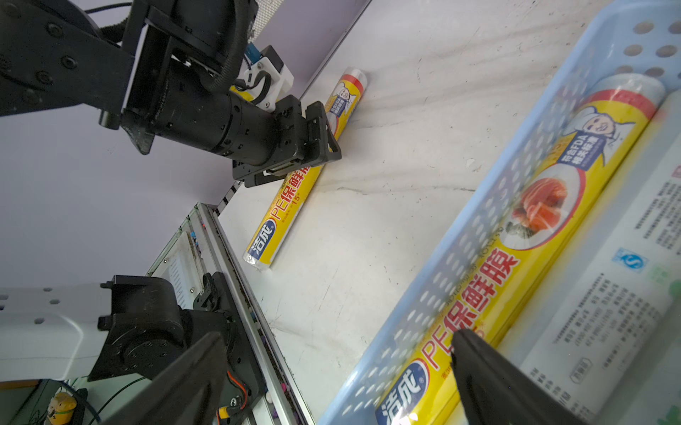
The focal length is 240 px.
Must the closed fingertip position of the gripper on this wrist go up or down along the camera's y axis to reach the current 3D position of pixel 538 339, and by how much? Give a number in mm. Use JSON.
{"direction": "down", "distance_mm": 21}

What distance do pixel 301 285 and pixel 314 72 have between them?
1.554ft

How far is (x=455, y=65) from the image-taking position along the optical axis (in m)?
0.30

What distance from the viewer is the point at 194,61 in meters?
0.18

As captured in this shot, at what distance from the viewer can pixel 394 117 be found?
12.90 inches

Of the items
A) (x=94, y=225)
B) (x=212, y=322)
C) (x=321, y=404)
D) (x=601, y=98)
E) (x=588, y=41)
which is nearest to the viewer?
(x=588, y=41)

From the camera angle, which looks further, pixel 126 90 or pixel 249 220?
pixel 249 220

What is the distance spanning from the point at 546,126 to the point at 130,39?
28.3cm

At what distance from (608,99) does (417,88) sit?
0.637 feet

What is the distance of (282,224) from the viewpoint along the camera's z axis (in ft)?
1.12

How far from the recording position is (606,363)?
0.12 m

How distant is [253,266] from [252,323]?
7.2 cm

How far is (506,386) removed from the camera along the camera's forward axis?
0.217ft

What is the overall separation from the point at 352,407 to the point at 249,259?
22.9 centimetres

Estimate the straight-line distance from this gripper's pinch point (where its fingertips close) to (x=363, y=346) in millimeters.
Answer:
164

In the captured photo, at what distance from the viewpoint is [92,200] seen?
433 millimetres

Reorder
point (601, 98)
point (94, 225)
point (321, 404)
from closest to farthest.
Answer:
point (601, 98) < point (321, 404) < point (94, 225)

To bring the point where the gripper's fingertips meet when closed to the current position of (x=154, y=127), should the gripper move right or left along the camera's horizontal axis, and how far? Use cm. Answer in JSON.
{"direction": "left", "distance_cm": 13.9}

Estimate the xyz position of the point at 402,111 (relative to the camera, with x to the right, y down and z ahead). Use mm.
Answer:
(91, -123, 325)

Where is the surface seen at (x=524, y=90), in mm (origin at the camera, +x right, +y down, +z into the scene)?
(193, -112, 245)

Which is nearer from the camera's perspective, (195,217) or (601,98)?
(601,98)

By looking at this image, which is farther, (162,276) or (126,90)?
(162,276)

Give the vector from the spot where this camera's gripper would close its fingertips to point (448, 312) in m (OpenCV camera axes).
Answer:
(0.083, 0.022, 0.082)

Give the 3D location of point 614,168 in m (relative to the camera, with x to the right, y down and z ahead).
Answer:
(0.189, -0.025, 0.161)

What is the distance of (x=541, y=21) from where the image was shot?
0.862ft

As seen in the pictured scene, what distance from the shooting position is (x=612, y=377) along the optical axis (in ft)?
0.40

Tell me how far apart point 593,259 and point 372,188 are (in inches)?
7.92
